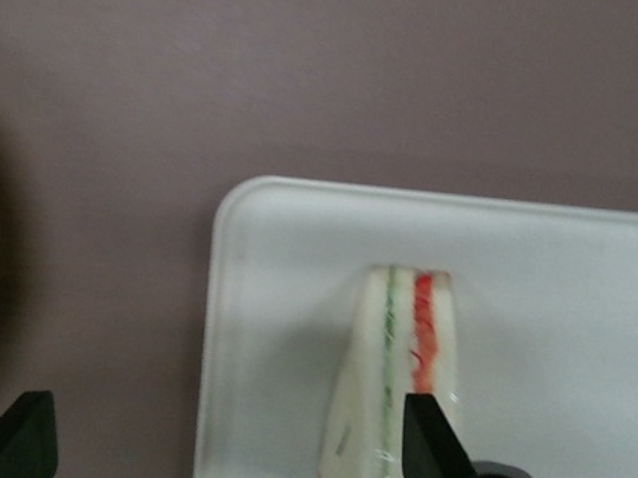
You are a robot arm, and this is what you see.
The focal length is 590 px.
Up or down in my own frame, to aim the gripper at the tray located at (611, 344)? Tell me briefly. It's down.
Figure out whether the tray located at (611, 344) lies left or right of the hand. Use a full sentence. Relative to my fingers, the tray is on my right.
